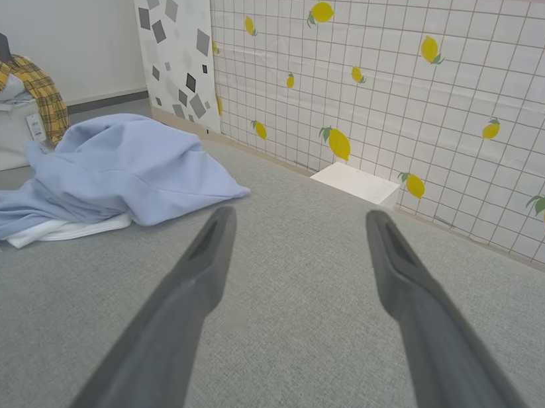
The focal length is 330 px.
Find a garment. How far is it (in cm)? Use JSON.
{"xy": [103, 179], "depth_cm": 32.3}
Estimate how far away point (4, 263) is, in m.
0.320
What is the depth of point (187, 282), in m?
0.081
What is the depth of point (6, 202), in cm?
34.3
